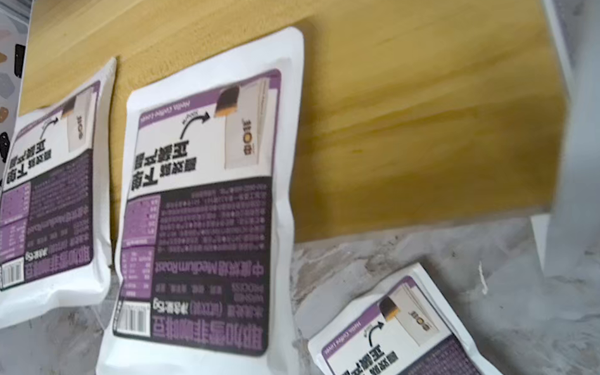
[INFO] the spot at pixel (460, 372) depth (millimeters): 248
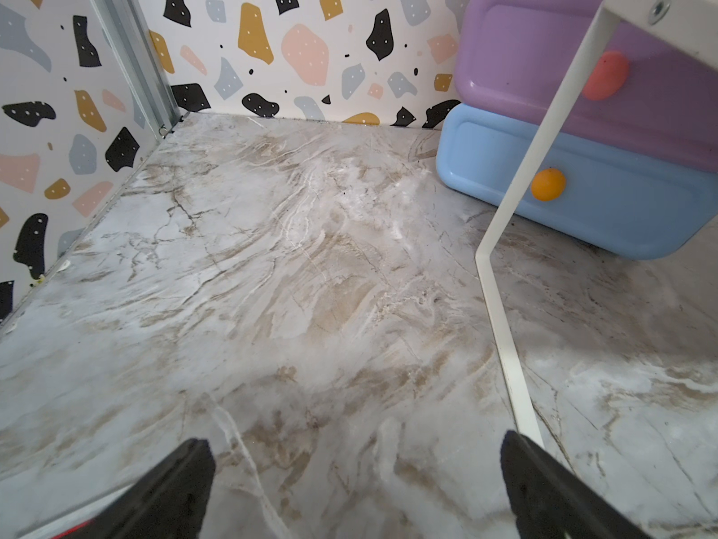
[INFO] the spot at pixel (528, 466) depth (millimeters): 79
